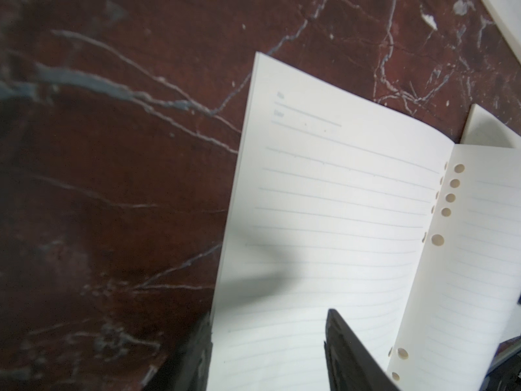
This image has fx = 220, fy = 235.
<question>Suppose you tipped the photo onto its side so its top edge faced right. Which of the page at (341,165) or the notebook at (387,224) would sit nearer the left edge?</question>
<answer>The notebook.</answer>
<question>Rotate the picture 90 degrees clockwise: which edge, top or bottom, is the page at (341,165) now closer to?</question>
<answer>Bottom.</answer>
